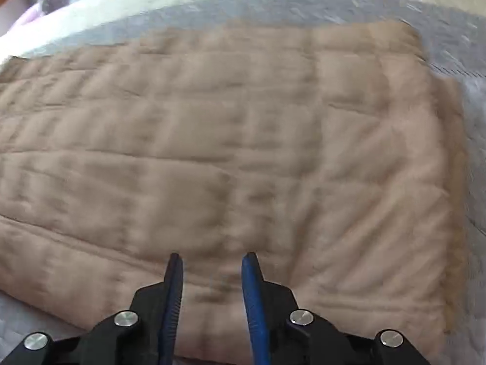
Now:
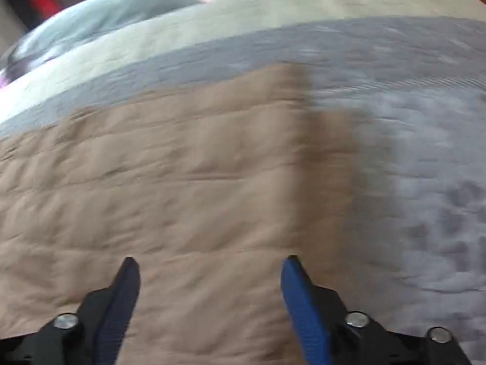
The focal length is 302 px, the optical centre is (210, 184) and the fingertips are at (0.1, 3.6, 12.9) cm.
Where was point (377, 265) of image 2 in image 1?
[480, 227]
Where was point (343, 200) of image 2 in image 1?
[461, 159]
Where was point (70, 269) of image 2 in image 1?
[165, 181]
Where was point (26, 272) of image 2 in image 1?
[92, 185]
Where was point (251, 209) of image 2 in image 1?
[403, 145]
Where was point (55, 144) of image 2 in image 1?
[135, 55]
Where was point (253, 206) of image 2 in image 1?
[404, 143]
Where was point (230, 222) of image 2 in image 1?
[384, 155]
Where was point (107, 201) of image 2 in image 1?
[221, 113]
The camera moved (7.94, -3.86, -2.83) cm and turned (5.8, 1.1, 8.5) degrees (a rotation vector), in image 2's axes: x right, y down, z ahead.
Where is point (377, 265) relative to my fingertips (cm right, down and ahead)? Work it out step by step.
Match in image 1: (480, 227)
Lens distortion: too large to triangulate
Depth ≈ 17.8 cm
Right of the camera ≈ 11.4 cm
Down from the camera ≈ 5.5 cm
From the fingertips = (right, down, depth) - fingertips = (11.4, 5.5, 17.8) - (0.1, 3.6, 12.9) = (11.3, 1.9, 4.9) cm
Would the fingertips close on that exact spot? no
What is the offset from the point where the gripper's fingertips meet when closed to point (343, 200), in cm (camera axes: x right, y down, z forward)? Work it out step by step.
Match in image 1: (461, 159)
Lens distortion: too large to triangulate
Depth ≈ 19.3 cm
Right of the camera ≈ 9.1 cm
Down from the camera ≈ 1.1 cm
From the fingertips = (right, down, depth) - fingertips = (9.1, 1.1, 19.3) - (0.1, 3.6, 12.9) = (9.0, -2.5, 6.4) cm
Would the fingertips close on that exact spot? no
